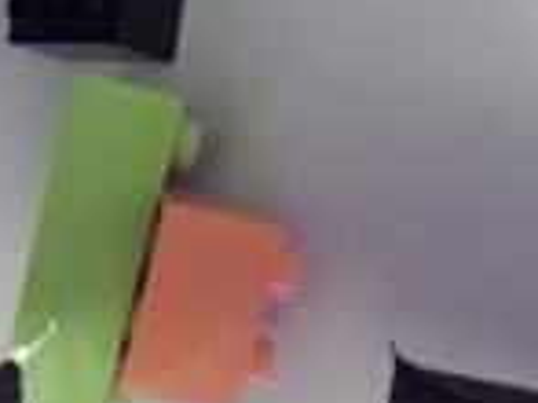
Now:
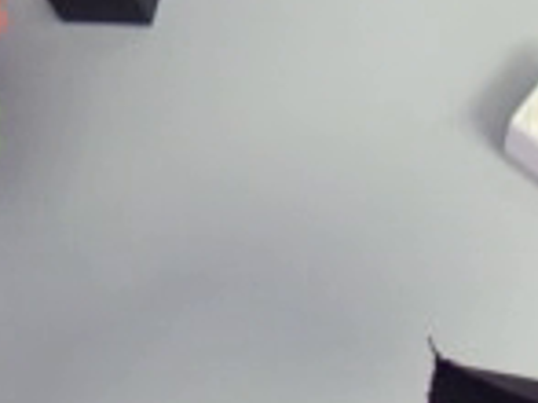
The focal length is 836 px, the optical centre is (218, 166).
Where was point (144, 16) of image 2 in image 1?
[153, 48]
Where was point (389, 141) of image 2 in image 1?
[531, 268]
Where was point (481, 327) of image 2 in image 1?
out of view
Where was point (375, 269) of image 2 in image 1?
out of view
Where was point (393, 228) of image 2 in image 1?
out of view
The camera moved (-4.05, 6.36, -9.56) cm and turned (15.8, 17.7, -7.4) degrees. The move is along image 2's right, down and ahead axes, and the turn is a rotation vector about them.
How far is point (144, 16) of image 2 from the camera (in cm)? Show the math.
Same point in image 1: (153, 48)
Lens distortion: small
Without the rotation = (153, 48) rotated by (-15.8, -17.7, 7.4) degrees = (-121, 255)
Shift in x = -121 - 144 = -265 px
Pixels from centre = -121 - 218 = -339 px
Depth = (focal length × move right - pixels from centre × move ahead) / shift = (836 × (-4.05) - (-339) × (-9.56)) / (-265) = (-3385.8 - 3240.84) / (-265) = -6626.64 / (-265) = 25.0 cm
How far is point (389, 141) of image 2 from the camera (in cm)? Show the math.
Same point in image 1: (531, 268)
Lens distortion: too large to triangulate
Depth by eye ≈ 22.4 cm
